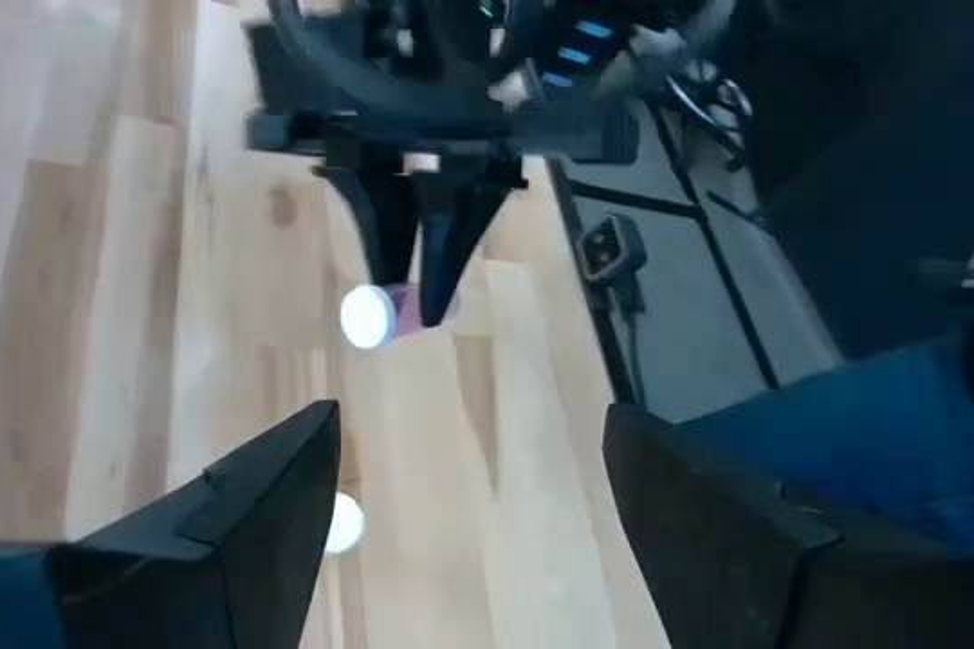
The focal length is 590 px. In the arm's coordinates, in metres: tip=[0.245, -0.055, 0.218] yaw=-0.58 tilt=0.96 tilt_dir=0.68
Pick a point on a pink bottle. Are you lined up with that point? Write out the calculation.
Pink bottle: pixel (408, 314)
Where the gripper would land if lowered vertically: (269, 589)
Error right in the image ~ 0.033 m
Error up in the image ~ 0.112 m
Image right, in the arm's axes = (cos(yaw), sin(yaw)) = (cos(-0.58), sin(-0.58)) = (0.836, -0.548)
Image up, in the arm's axes = (-sin(yaw), cos(yaw)) = (0.548, 0.836)
Move = error right * image right + error up * image up = 0.033 * (0.836, -0.548) + 0.112 * (0.548, 0.836) = (0.089, 0.076) m
Goal = tip + move = (0.245, -0.055) + (0.089, 0.076) = (0.334, 0.021) m
Distance to move = sqrt(0.089**2 + 0.076**2) = 0.117 m
Lined up (within 0.02 m)? 0.117 >= 0.02, so no
